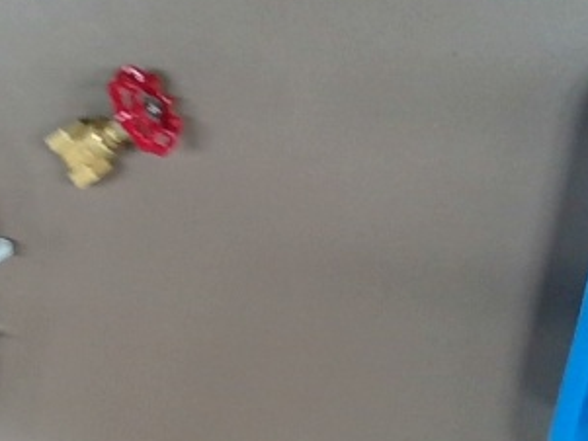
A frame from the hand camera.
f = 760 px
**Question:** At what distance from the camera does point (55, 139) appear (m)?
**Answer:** Roughly 0.423 m

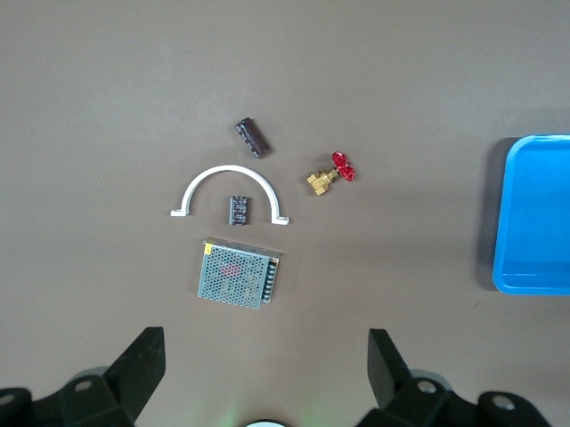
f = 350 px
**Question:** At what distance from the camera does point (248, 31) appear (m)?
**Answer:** Roughly 0.541 m

